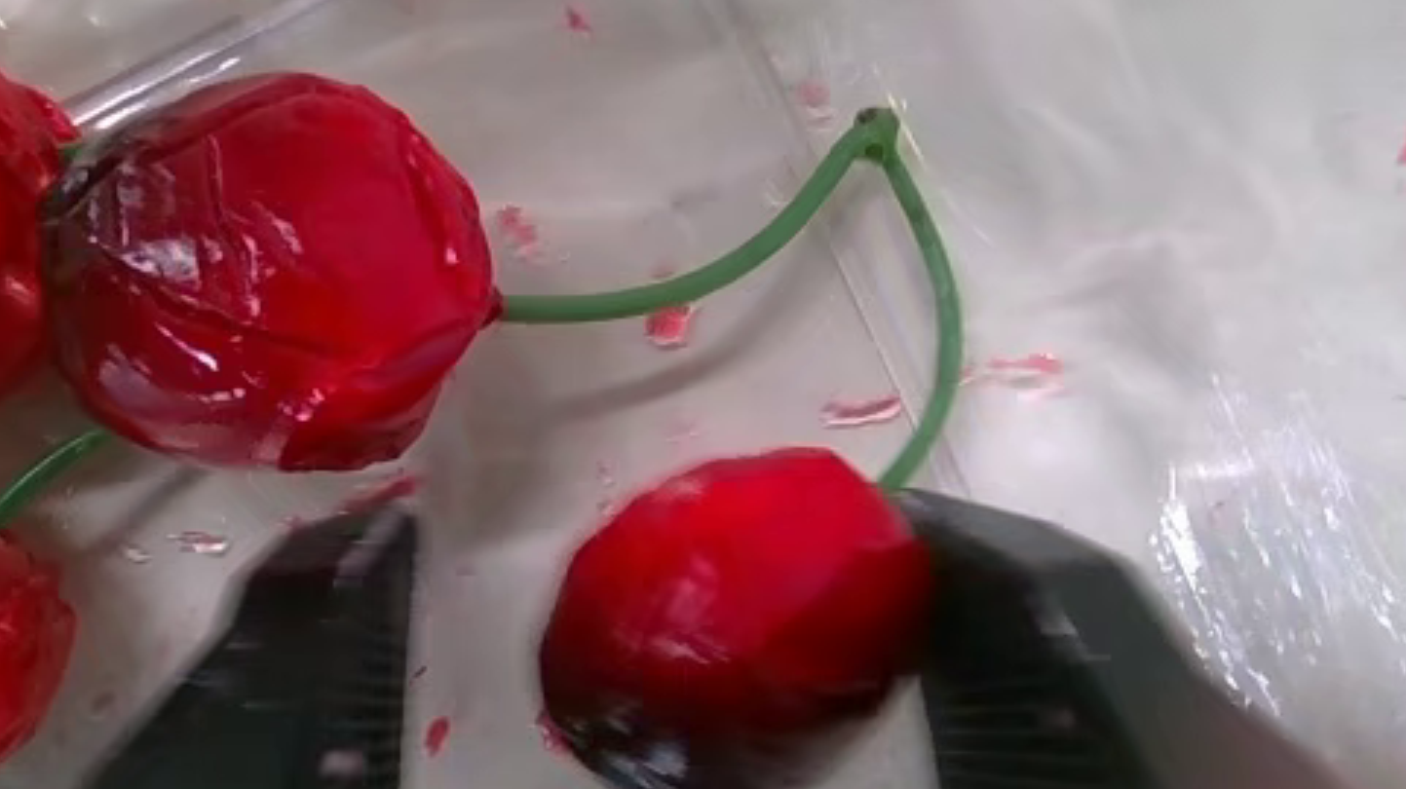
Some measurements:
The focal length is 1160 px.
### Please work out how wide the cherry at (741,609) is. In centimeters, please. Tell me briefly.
To grasp the cherry at (741,609), the gripper must open about 3.0cm.

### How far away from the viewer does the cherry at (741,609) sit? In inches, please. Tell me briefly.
The distance between the lens and the cherry at (741,609) is 3.1in.

